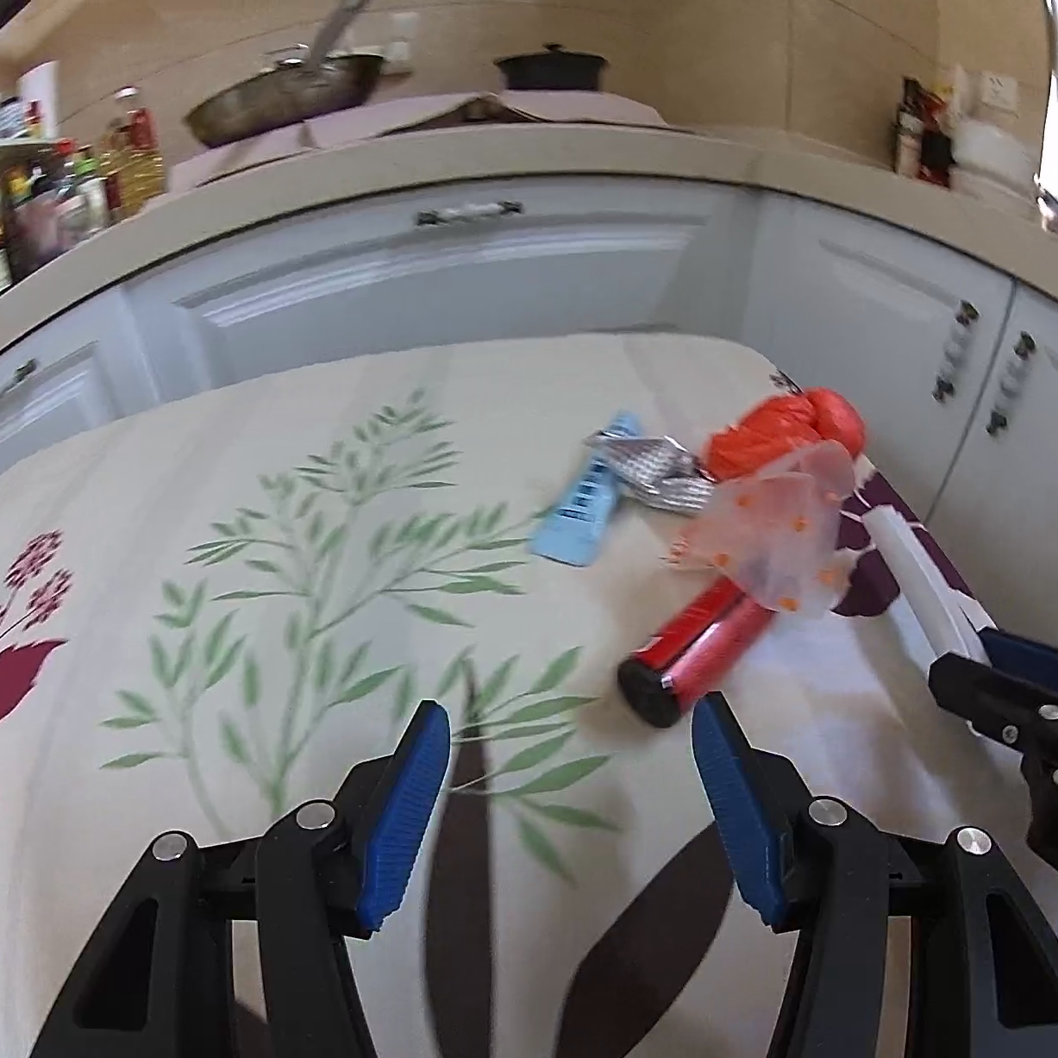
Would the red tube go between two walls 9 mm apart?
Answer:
Nope.
